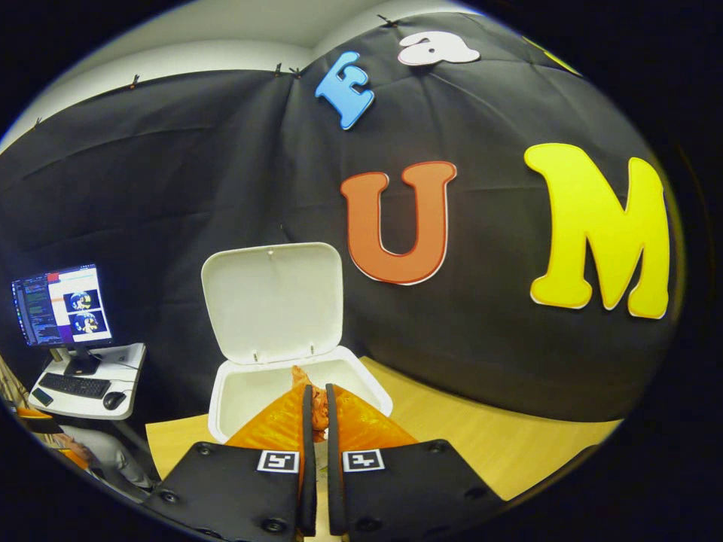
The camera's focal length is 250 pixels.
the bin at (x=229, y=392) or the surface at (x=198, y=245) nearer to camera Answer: the bin at (x=229, y=392)
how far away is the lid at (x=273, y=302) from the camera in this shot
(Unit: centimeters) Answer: approx. 30.6cm
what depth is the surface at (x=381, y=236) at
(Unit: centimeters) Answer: approx. 56.1cm
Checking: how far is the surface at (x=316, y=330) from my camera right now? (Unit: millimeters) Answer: approx. 345mm
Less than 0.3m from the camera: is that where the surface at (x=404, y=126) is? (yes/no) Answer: no
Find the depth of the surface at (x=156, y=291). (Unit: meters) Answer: approx. 0.712m
